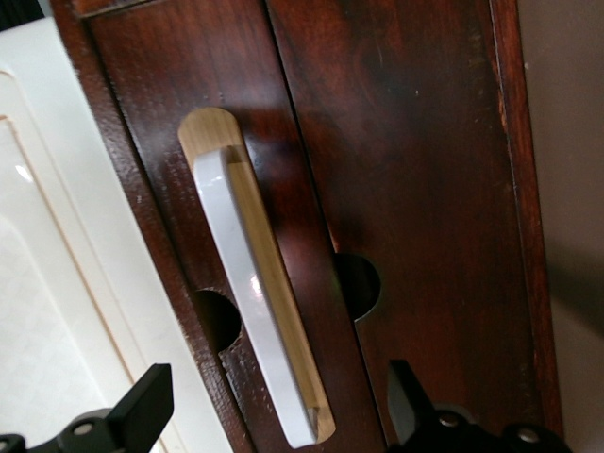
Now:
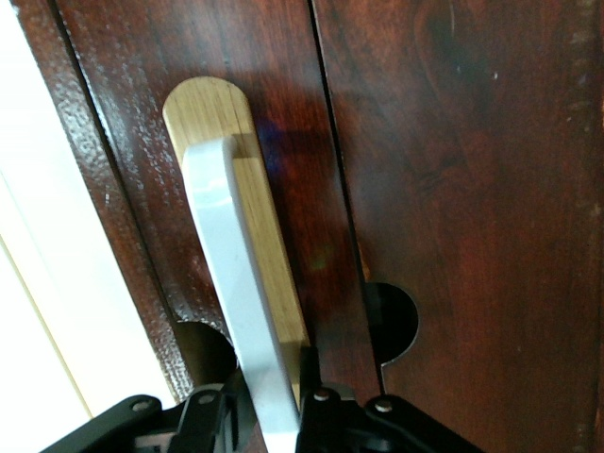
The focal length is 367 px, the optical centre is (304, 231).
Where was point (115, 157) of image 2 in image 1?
[145, 167]
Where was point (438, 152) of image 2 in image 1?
[381, 150]
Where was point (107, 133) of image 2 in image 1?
[139, 151]
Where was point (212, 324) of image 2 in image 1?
[220, 291]
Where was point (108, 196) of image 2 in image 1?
[140, 198]
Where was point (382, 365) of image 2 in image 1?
[355, 321]
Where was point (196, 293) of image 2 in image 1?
[207, 267]
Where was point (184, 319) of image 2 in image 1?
[199, 288]
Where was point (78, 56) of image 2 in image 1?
[119, 98]
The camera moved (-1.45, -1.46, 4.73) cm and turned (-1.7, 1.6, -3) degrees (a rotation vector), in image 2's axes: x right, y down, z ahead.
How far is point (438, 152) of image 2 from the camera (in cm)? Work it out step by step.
Same point in image 1: (381, 150)
Lens distortion: small
Corrected for the turn = (381, 150) rotated by (1.7, -1.6, 3) degrees = (375, 143)
Parallax in x = 375 - 438 = -63 px
Pixels from centre = 375 - 304 = 71 px
Depth = (focal length * move right - pixels from centre * move ahead) / parallax = (367 * (-1.45) - 71 * 4.73) / (-63) = (-532.15 - 335.83) / (-63) = -867.98 / (-63) = 13.8 cm
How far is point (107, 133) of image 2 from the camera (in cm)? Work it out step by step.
Same point in image 1: (139, 151)
Lens distortion: small
Corrected for the turn = (139, 151) rotated by (1.7, -1.6, 3) degrees = (130, 129)
Parallax in x = 130 - 107 = 23 px
Pixels from centre = 130 - 304 = -174 px
Depth = (focal length * move right - pixels from centre * move ahead) / parallax = (367 * (-1.45) - (-174) * 4.73) / 23 = (-532.15 - (-823.02)) / 23 = 290.87 / 23 = 12.6 cm
